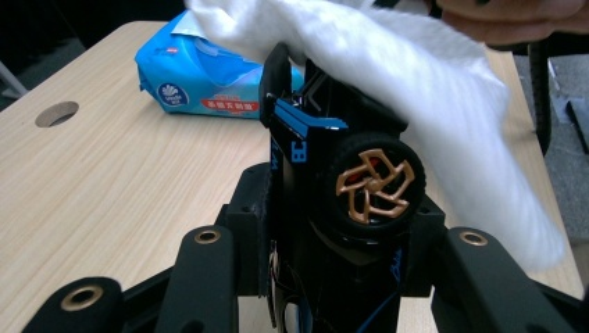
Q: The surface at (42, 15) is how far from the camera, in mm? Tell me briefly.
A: It's roughly 1820 millimetres from the lens.
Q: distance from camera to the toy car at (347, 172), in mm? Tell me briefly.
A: Roughly 67 millimetres from the viewpoint.
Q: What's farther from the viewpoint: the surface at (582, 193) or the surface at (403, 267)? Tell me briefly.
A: The surface at (582, 193) sits farther back.
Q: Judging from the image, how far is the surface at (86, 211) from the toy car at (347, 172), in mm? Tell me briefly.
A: About 277 millimetres.
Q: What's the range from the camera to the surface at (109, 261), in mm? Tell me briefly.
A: It's about 228 millimetres away.
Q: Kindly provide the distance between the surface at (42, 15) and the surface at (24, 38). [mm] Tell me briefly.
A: Somewhere around 185 millimetres.
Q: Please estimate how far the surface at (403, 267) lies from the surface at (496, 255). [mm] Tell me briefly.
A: 20 millimetres or so.
